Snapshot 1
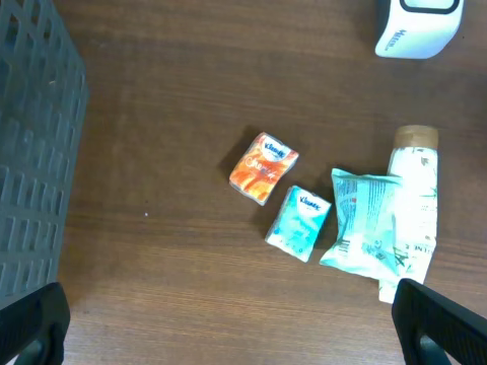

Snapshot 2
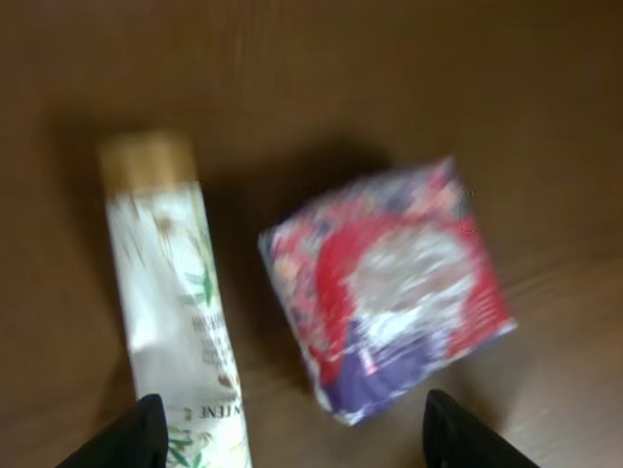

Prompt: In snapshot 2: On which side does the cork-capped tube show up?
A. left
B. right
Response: A. left

